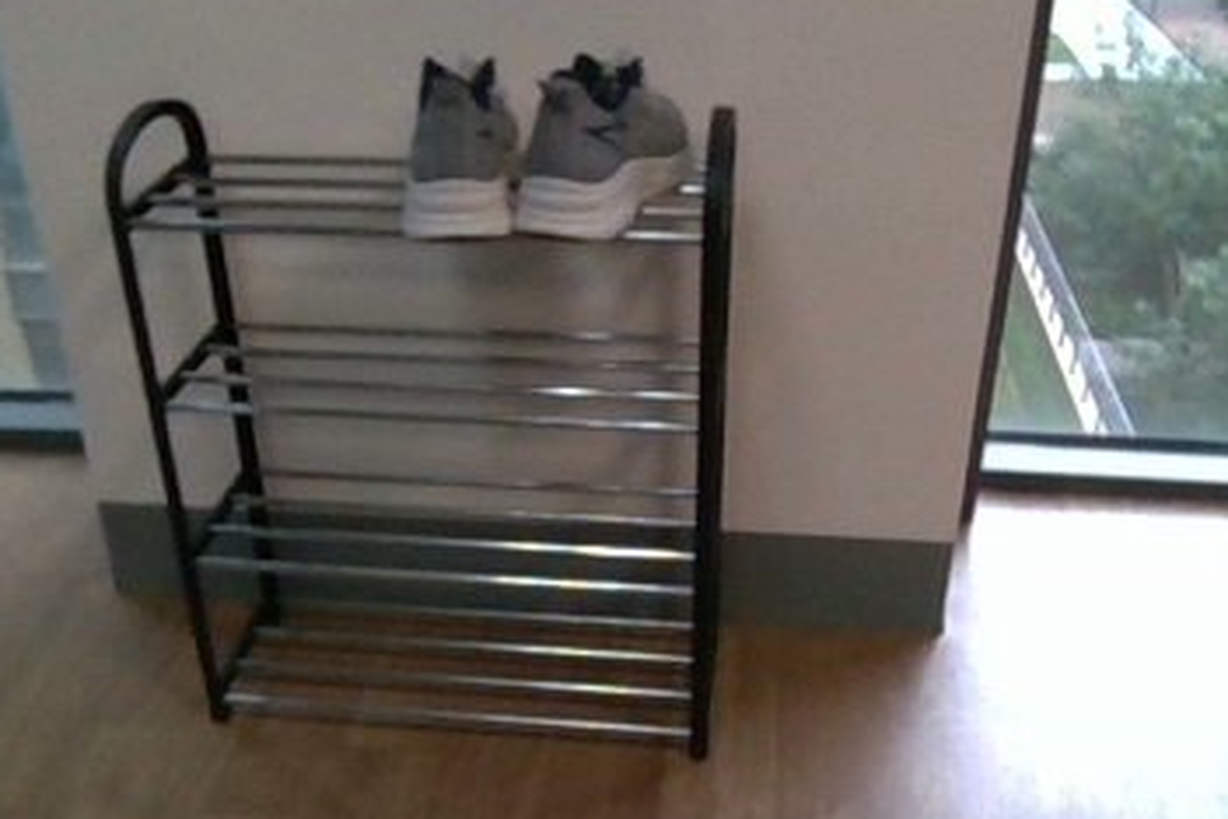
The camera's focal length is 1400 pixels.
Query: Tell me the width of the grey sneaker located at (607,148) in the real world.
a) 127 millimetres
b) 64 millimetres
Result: a
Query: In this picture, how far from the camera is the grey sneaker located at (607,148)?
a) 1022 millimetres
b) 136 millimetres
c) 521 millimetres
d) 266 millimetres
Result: a
